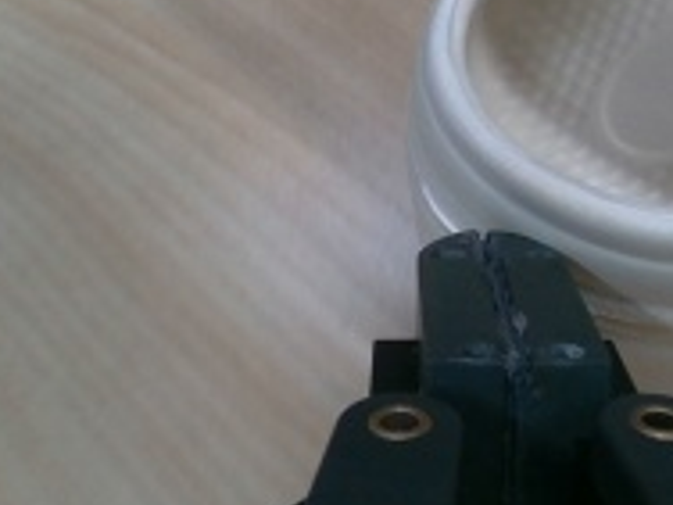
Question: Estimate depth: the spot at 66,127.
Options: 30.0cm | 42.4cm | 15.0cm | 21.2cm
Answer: 21.2cm

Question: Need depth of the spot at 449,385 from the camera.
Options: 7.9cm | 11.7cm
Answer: 7.9cm

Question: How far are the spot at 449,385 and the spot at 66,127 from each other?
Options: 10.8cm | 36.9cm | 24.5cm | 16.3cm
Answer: 16.3cm

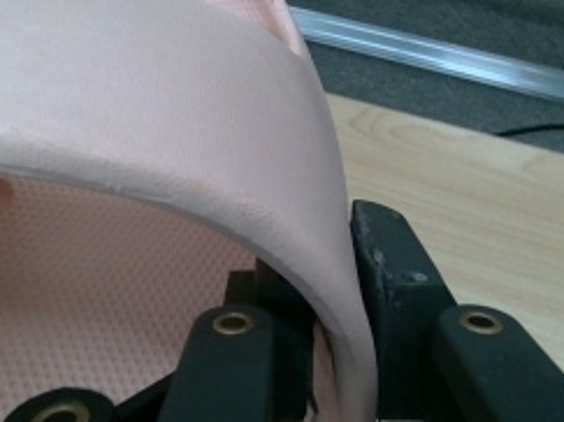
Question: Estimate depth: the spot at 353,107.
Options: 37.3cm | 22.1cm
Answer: 37.3cm

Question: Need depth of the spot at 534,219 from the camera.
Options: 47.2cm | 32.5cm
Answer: 32.5cm

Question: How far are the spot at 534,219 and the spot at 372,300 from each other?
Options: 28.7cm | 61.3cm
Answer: 28.7cm

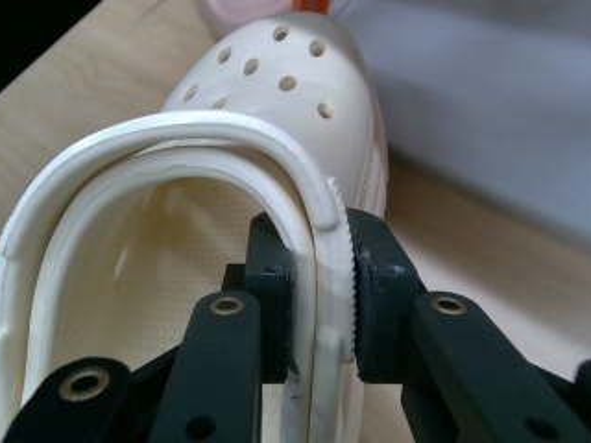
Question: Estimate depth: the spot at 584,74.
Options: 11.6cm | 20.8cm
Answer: 20.8cm

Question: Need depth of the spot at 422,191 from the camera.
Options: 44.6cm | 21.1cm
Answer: 21.1cm

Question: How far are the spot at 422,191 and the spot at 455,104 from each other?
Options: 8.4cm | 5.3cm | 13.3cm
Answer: 5.3cm

